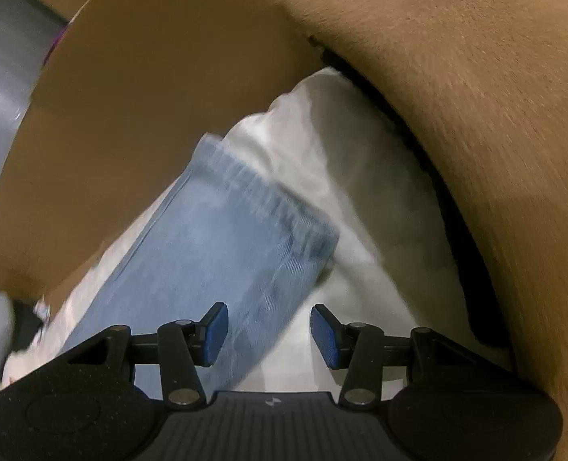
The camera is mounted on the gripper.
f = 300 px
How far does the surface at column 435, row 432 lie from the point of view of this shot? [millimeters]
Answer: 40 millimeters.
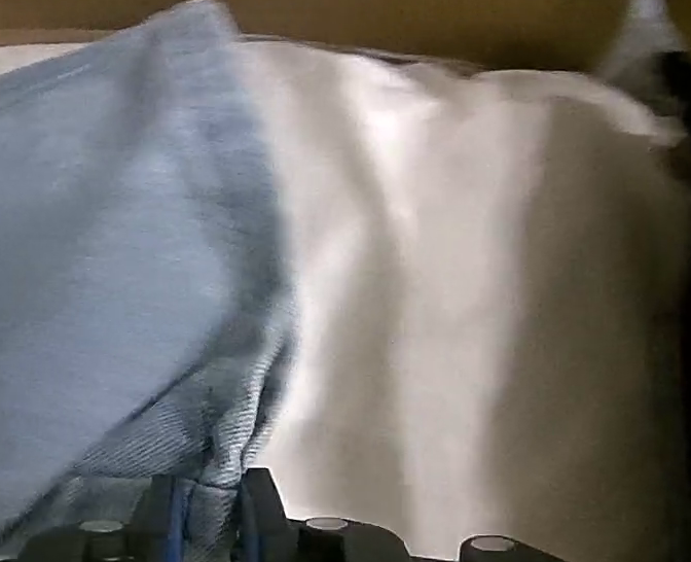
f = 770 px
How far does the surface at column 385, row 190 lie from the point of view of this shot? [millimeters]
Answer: 216 millimeters.
